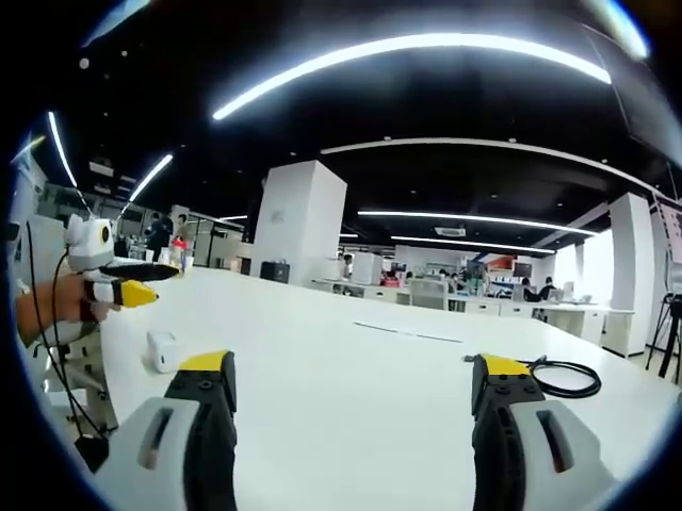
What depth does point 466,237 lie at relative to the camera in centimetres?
508.7

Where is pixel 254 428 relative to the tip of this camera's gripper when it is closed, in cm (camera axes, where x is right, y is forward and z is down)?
(-9.1, 0.3, 8.3)

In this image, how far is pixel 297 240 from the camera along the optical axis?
321.1 cm

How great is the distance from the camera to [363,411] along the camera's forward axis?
0.618 ft

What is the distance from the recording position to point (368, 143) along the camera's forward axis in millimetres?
2880

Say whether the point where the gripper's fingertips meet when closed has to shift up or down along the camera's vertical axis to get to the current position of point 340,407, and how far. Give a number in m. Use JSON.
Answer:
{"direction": "down", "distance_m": 0.095}

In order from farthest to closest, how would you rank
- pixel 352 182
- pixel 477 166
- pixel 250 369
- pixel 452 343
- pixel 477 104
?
pixel 352 182
pixel 477 166
pixel 477 104
pixel 452 343
pixel 250 369

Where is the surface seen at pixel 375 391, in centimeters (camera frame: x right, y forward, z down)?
(2.8, 23.5, 15.9)

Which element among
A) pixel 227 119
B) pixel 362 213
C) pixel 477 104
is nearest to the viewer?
pixel 477 104

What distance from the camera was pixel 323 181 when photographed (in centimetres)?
351.3

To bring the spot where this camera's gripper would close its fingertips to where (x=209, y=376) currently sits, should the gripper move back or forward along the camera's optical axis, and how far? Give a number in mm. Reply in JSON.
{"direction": "back", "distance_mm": 57}

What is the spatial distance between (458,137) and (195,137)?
405.0 centimetres

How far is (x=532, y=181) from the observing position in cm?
273.9

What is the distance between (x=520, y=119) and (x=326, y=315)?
2963mm

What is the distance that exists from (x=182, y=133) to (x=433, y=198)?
192.28 inches

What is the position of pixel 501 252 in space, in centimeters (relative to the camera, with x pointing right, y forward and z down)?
(389.2, 495.2, -16.5)

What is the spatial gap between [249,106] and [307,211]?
1774 millimetres

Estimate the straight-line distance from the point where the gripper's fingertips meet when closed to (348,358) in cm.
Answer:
23.9

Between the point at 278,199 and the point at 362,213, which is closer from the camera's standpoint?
the point at 278,199

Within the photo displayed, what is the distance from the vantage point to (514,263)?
4495 mm

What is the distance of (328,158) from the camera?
11.372ft

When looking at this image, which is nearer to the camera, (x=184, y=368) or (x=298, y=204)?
(x=184, y=368)

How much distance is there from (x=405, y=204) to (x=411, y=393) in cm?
489.7

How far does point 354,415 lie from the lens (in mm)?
179

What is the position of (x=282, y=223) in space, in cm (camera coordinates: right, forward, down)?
(-108.6, 336.4, -56.5)

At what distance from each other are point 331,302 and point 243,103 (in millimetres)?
2426
